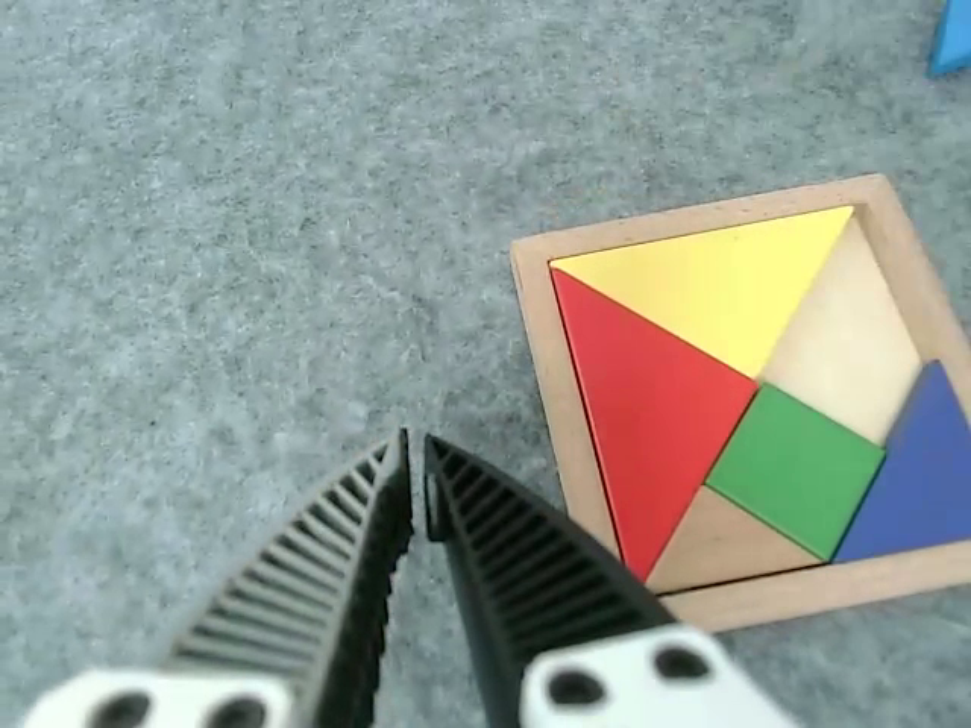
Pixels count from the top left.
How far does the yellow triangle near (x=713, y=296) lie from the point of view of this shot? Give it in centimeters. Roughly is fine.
Roughly 19 centimeters
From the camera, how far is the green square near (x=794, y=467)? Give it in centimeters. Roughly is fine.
Roughly 18 centimeters
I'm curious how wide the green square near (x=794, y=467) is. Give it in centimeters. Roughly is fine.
Roughly 3 centimeters
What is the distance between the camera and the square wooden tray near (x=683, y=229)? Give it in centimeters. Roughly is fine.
Roughly 20 centimeters
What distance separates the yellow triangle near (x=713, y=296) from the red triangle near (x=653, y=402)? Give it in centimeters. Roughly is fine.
Roughly 4 centimeters
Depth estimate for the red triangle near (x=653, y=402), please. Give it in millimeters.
Roughly 183 millimeters
